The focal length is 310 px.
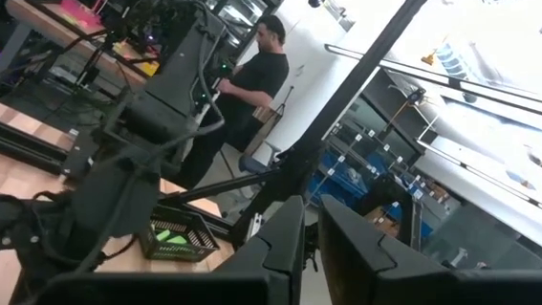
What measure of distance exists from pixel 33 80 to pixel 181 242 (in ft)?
8.19

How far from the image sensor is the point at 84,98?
268.0cm

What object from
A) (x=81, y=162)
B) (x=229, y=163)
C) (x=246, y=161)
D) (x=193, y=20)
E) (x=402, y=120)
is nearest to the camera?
(x=193, y=20)

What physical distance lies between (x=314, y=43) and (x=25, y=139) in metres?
4.44

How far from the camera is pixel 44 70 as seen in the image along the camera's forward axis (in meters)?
2.50

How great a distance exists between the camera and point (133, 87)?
5.584ft

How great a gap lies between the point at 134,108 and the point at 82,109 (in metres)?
2.61

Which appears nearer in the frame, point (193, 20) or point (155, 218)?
point (193, 20)

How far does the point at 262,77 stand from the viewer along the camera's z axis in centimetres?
221.2

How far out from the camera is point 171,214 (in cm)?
69.0

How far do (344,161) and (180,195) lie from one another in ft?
15.03

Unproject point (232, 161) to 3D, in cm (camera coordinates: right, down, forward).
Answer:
(-51.3, 11.7, 424.3)

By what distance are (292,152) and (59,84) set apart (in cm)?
256.6

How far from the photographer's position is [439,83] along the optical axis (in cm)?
284.9

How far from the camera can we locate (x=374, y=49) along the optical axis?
0.72 meters

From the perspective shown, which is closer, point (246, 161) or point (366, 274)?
point (366, 274)

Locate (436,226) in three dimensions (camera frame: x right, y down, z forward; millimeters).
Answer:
(2720, 1210, 4939)

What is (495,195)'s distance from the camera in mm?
4503

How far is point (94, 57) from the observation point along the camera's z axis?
1.60m

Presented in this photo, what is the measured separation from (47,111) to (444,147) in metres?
5.14

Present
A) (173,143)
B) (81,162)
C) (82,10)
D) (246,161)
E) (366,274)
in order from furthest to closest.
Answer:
(246,161) → (82,10) → (81,162) → (173,143) → (366,274)

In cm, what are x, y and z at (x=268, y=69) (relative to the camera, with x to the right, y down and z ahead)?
(-1.8, -59.1, 220.9)
